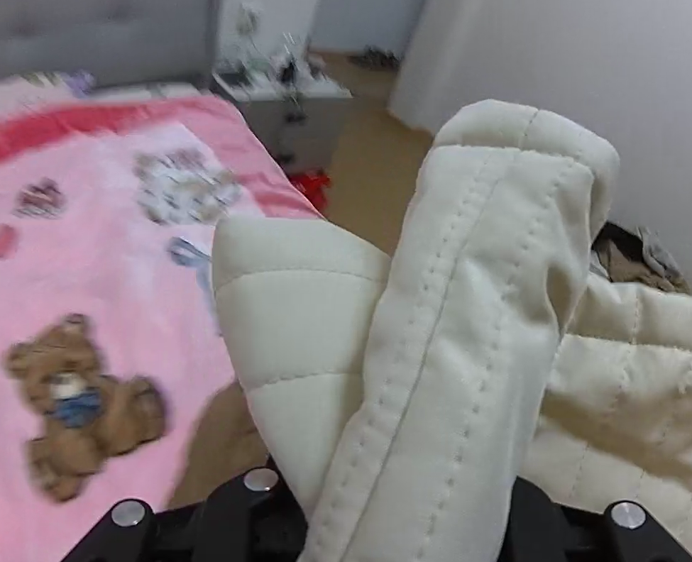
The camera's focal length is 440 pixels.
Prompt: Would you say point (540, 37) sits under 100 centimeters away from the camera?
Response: Nope.

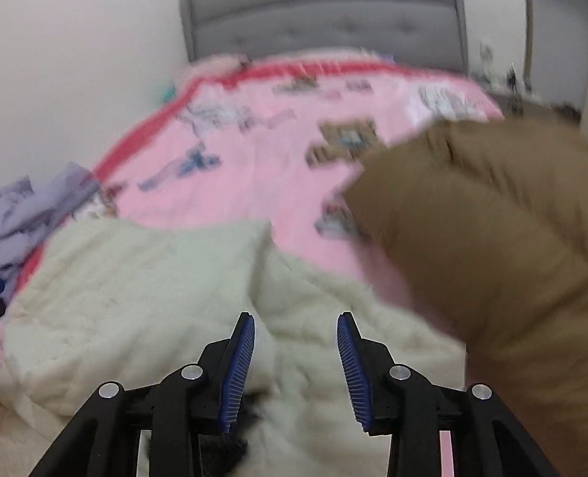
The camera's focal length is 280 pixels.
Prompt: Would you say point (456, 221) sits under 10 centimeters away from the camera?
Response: Nope.

